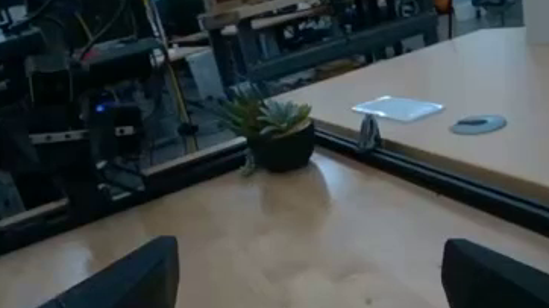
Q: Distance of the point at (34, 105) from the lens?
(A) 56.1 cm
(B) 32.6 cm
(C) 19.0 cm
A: (A)
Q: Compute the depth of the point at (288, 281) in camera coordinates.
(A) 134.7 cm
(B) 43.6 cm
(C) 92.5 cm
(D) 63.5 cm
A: (B)
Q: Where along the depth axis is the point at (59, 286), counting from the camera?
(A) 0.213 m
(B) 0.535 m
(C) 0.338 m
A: (B)
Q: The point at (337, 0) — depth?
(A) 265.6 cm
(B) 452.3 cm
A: (A)
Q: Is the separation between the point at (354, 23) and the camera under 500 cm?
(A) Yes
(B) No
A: (A)
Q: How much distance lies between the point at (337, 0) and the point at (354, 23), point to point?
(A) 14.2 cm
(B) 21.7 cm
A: (B)
